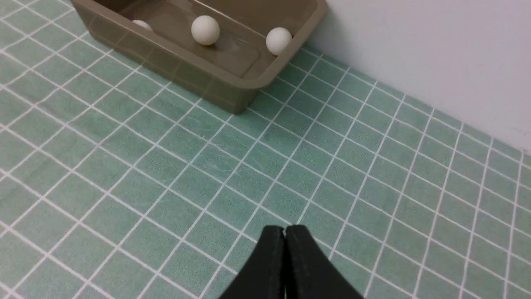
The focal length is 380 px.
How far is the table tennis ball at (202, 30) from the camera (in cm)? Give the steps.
Physical span ≈ 4.0 cm
Endpoints: (191, 30), (219, 30)
Apparent span = 219 − 191 = 28 px
Distance = focal length × physical span / apparent span = 380 × 4.0 / 28 = 54.3 cm
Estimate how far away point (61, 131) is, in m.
0.44
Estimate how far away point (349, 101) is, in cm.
56.5
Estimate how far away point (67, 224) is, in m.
0.39
